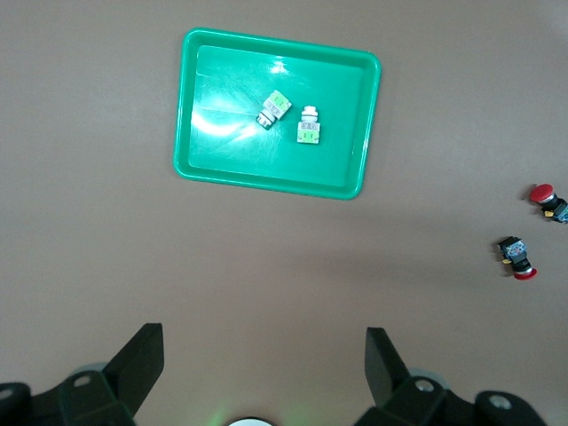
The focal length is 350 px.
> How far is the spot at (357, 48) from me, looking through this camera?
A. 13in
B. 24in
C. 42in
D. 7in
B. 24in
> Estimate how far from the lens the spot at (58, 46) is.
A. 23in
B. 11in
A. 23in
> the depth at the spot at (284, 303)?
A. 12in
B. 6in
C. 3in
D. 27in
D. 27in
> The spot at (58, 46) from the spot at (431, 35), distance?
A. 26in
B. 47in
A. 26in
> How far is the spot at (98, 167) from the spot at (284, 303)?
A. 58in
B. 17in
C. 31in
D. 9in
B. 17in
> what is distance between the spot at (470, 289) and the spot at (357, 48)
A. 41in
B. 20in
B. 20in
> Could you estimate how far the spot at (22, 333) is from the camera?
A. 27in
B. 59in
C. 12in
D. 129in
A. 27in
